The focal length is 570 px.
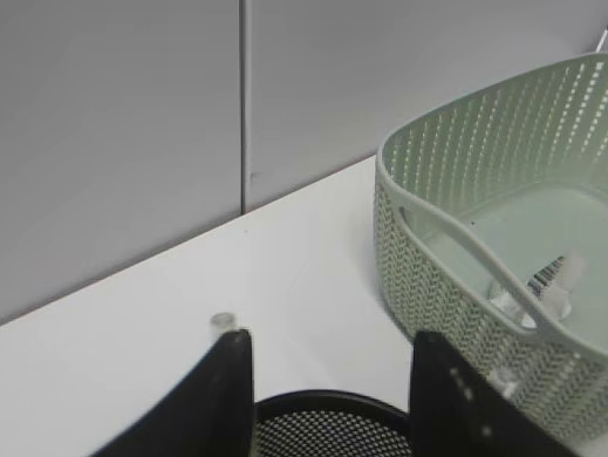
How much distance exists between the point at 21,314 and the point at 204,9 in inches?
6.98

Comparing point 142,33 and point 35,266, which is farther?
point 35,266

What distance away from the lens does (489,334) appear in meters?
0.22

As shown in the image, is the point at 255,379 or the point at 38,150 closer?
the point at 38,150

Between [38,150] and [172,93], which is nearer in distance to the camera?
[38,150]

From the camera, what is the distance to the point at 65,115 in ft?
0.82

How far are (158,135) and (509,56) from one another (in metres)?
0.31

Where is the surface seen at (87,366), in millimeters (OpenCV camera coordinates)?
(-103, 65, 280)

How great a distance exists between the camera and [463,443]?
3.26 inches

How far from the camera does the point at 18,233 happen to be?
27.1cm

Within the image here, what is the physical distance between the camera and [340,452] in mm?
171

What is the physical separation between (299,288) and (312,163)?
9.7cm

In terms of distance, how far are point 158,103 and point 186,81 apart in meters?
0.02

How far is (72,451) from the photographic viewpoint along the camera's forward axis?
25.0cm

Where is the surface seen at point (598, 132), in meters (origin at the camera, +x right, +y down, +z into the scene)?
(0.185, -0.060, 0.359)

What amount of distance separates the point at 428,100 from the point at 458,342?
0.770 feet

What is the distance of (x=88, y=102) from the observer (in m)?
0.25

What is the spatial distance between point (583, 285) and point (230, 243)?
20.7 centimetres

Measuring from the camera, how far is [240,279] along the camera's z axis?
12.70 inches

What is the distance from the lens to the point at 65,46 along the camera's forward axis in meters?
0.23

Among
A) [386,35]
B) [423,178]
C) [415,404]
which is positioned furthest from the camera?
[386,35]

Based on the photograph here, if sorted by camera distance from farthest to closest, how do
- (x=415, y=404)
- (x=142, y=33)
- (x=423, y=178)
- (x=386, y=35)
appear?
1. (x=386, y=35)
2. (x=423, y=178)
3. (x=142, y=33)
4. (x=415, y=404)

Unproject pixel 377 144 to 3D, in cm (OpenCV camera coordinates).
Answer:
(5.4, -6.1, 41.7)
